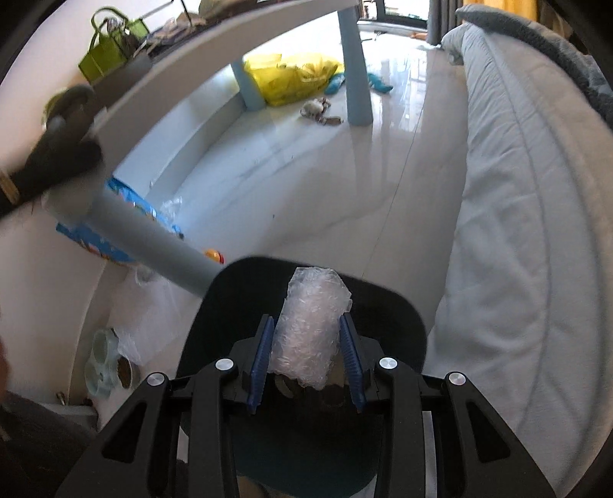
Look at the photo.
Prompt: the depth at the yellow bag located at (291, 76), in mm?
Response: Its depth is about 703 mm.

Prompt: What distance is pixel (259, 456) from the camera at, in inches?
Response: Somewhere near 8 in.

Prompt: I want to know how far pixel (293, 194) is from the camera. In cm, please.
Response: The camera is 61 cm from pixel (293, 194).

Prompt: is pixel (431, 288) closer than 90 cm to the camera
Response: yes

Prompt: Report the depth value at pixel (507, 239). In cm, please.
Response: It's 13 cm away.

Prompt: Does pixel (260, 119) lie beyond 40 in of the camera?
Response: no

